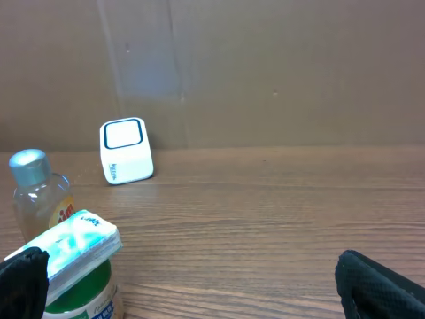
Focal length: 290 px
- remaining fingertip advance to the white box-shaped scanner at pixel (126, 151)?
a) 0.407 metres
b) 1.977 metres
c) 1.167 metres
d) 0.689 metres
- a) 0.407 metres
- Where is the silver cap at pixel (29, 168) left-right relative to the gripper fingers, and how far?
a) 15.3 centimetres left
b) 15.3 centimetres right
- a) 15.3 centimetres left
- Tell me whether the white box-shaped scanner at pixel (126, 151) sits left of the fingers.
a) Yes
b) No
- a) Yes
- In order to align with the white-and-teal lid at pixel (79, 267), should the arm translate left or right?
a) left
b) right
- a) left
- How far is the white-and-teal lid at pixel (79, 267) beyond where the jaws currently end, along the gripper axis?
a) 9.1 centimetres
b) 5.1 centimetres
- a) 9.1 centimetres
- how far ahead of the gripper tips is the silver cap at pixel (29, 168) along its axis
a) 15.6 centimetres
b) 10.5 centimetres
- a) 15.6 centimetres
